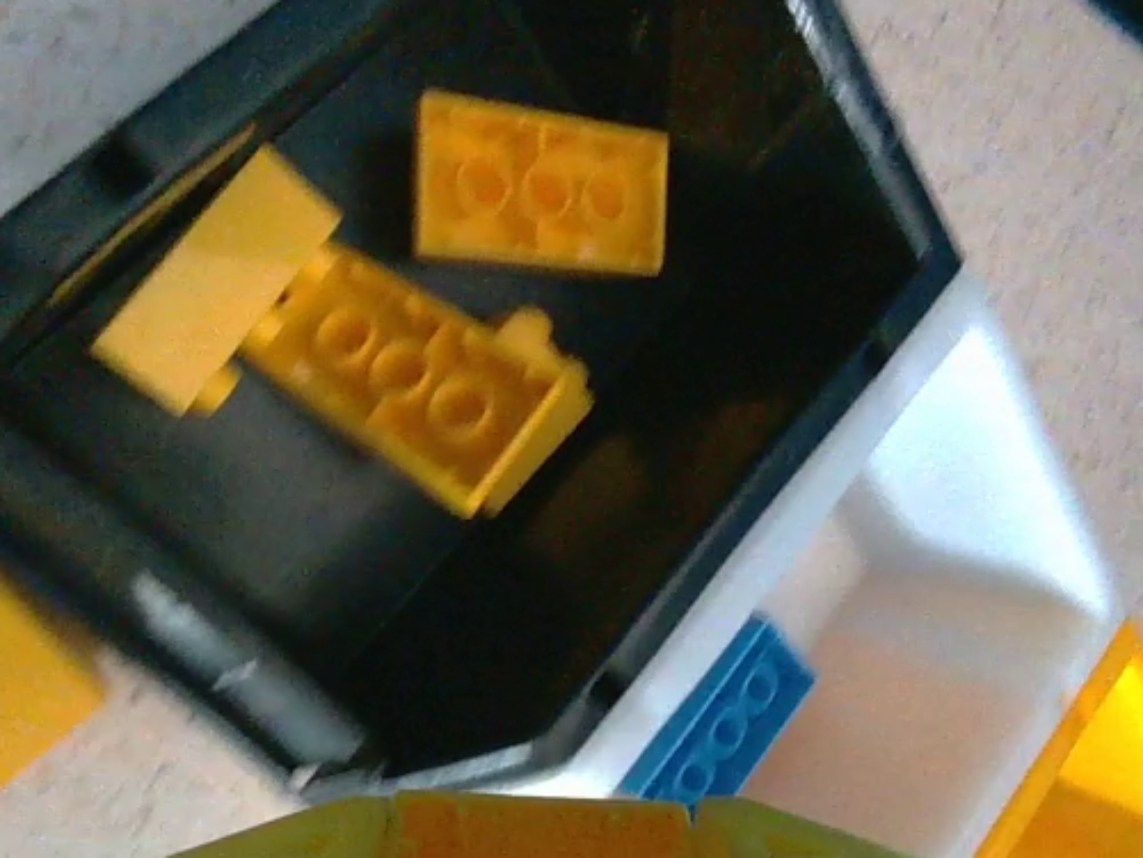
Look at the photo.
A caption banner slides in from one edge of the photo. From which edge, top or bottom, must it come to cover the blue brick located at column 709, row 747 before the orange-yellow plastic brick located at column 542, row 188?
bottom

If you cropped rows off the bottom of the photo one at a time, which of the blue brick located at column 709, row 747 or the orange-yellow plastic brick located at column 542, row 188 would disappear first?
the blue brick

